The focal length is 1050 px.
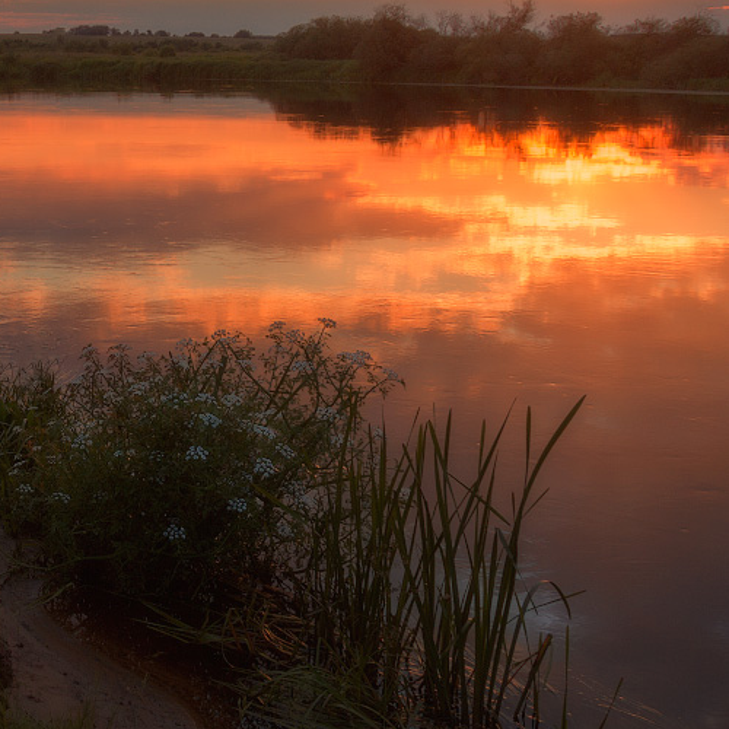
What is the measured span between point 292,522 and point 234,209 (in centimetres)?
1183

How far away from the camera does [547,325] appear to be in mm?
10002

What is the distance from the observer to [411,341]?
366 inches

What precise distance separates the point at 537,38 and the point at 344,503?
251ft

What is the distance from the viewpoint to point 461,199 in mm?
17868

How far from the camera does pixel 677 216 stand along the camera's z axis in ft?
53.6

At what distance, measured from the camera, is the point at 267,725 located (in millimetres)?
4528

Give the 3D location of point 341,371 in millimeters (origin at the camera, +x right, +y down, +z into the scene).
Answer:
(-118, 26, 5614)

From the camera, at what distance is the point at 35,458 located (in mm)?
5875

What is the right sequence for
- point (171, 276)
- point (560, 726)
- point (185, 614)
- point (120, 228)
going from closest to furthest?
point (560, 726) → point (185, 614) → point (171, 276) → point (120, 228)

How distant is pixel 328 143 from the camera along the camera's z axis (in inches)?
1083

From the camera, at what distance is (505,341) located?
9.42 m

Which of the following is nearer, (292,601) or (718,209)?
(292,601)

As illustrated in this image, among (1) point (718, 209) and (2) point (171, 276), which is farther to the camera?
(1) point (718, 209)

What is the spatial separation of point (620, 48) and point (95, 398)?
242ft

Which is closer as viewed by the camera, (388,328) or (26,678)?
(26,678)

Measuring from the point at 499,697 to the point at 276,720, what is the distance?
3.20 ft

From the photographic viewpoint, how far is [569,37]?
75853mm

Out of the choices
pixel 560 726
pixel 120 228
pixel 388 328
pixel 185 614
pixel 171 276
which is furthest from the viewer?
pixel 120 228

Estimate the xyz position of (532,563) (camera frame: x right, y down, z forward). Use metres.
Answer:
(0.90, 1.04, 5.70)

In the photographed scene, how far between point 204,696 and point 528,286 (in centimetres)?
763

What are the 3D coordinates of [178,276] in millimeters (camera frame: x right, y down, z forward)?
(-2056, -992, 11603)

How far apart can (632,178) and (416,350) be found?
1356 centimetres
